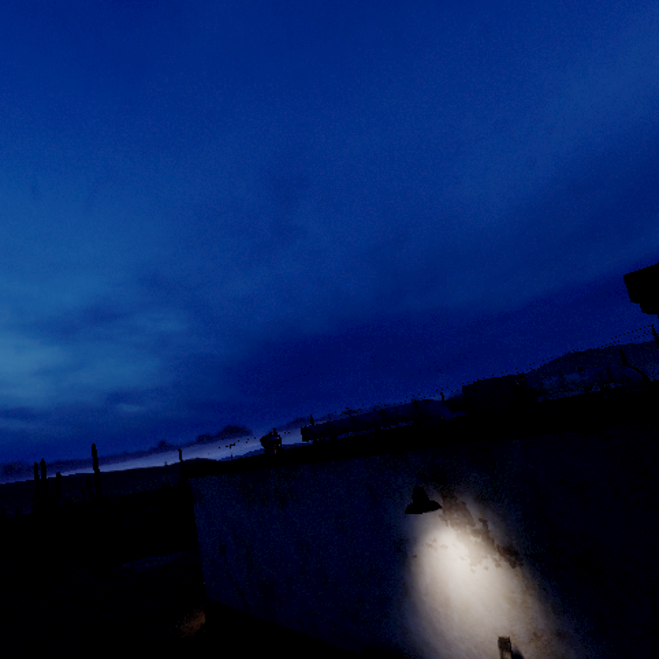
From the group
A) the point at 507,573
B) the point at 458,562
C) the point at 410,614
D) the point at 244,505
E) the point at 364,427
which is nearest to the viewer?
the point at 507,573

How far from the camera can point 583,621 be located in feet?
15.0

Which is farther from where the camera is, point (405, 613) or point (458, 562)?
point (405, 613)

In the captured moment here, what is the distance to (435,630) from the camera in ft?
19.1

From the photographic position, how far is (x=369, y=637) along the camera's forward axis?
21.8ft

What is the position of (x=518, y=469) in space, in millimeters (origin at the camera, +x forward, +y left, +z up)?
(5117, -2162, -1628)

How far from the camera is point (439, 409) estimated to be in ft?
31.3

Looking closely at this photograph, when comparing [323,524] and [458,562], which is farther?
[323,524]

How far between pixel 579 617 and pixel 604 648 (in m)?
0.32

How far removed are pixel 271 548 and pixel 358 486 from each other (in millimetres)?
3139

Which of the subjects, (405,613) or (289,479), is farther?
(289,479)

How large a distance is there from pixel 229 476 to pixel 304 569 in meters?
2.98

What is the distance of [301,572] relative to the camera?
7.90 m

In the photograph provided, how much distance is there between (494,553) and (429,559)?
99cm

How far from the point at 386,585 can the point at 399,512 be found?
1.25m

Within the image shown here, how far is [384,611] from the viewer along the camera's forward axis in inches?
254

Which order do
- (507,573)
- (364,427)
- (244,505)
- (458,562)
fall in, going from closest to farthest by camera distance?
1. (507,573)
2. (458,562)
3. (244,505)
4. (364,427)

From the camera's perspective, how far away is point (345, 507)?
23.3 ft

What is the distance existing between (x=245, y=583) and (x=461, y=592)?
5742mm

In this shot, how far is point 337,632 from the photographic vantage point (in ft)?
23.6

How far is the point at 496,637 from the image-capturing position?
520 cm

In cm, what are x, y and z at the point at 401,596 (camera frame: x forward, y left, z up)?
(623, -106, -396)

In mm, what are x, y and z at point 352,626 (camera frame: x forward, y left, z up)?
(6928, -379, -4973)
